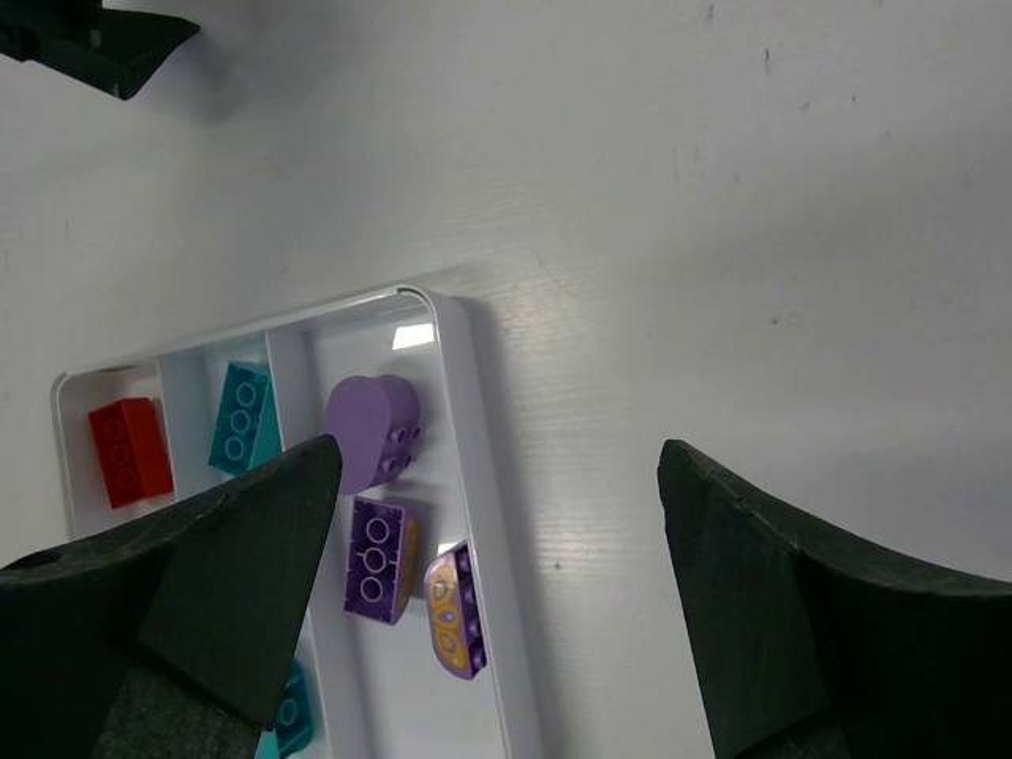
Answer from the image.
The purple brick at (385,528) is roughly 1.4 in across.
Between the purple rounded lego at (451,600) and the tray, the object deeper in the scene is the tray.
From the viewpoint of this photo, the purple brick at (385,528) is 13.2 in away.
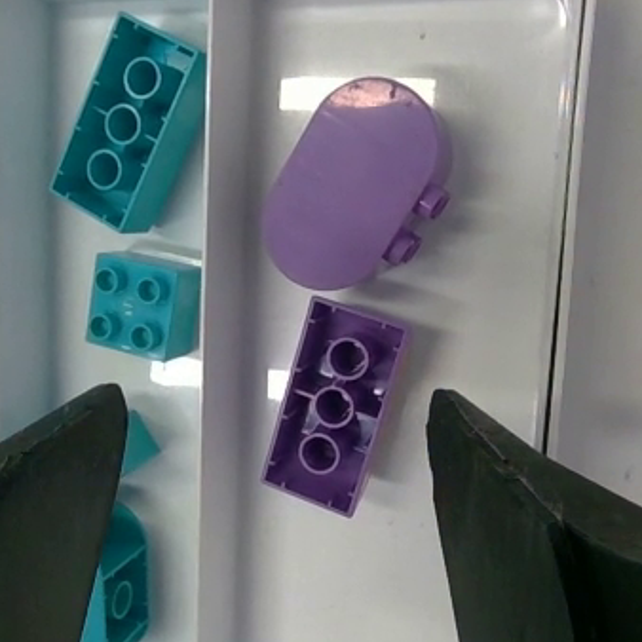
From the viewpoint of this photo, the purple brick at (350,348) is 9.2 in away.
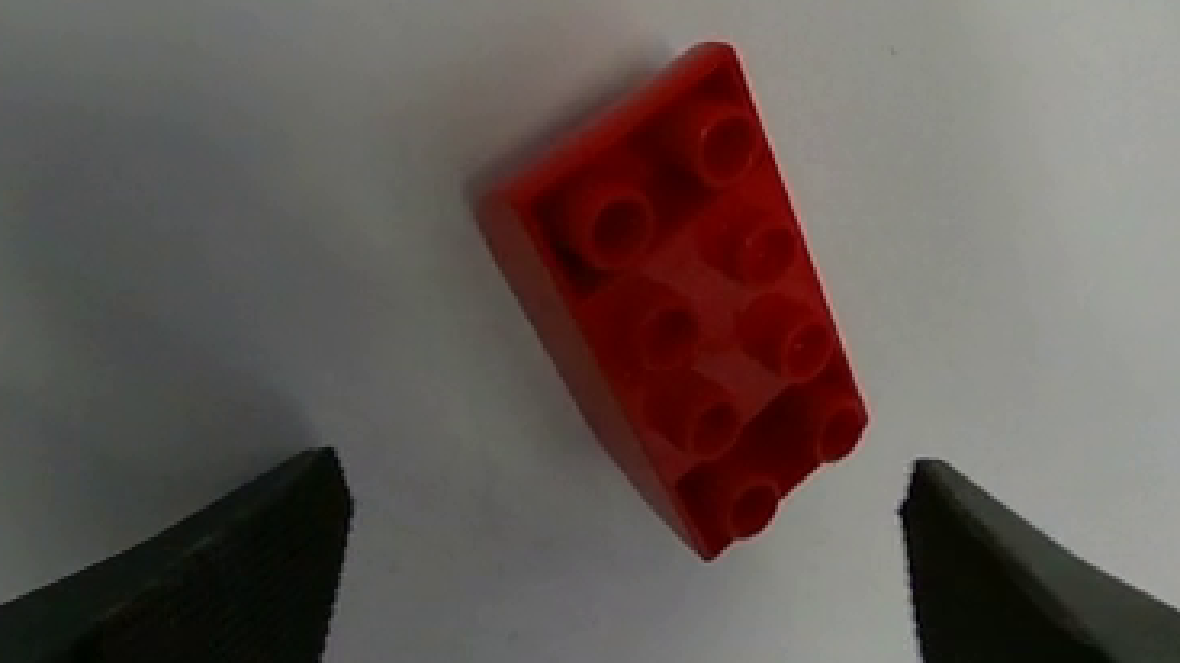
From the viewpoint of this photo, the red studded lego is 5.4 in away.
